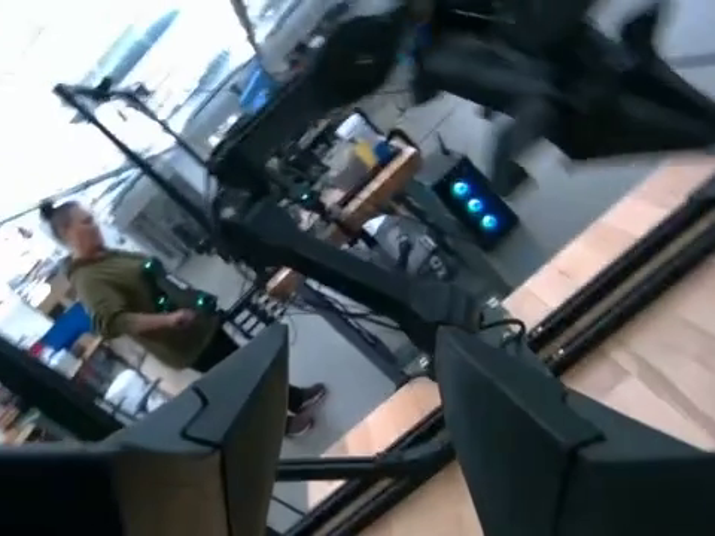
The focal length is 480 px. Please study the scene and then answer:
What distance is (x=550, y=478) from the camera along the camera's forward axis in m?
0.07

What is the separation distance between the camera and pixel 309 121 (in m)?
0.44

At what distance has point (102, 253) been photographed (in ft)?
6.73

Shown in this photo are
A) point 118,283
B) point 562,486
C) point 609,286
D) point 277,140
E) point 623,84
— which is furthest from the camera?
point 118,283

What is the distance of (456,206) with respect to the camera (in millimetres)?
2491

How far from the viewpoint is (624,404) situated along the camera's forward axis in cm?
50.6

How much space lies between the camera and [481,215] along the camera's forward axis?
2527mm

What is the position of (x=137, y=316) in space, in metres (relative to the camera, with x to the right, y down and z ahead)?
(-0.926, 0.204, 1.970)

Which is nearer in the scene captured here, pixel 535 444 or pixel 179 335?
pixel 535 444

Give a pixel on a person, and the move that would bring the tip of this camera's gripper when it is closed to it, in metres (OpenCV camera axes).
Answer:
(130, 300), offset (-0.976, 0.119, 1.890)

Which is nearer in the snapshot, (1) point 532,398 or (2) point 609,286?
(1) point 532,398

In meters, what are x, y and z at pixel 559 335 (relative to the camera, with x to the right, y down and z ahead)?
(0.249, 0.084, 0.619)

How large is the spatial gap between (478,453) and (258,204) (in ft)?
1.56

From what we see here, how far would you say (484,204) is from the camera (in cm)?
252.6

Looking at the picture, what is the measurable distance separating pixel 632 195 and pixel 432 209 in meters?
1.60

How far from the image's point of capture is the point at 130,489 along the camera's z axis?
1.35 inches

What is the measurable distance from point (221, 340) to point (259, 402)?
2205 millimetres

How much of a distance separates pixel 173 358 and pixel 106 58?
368.2cm
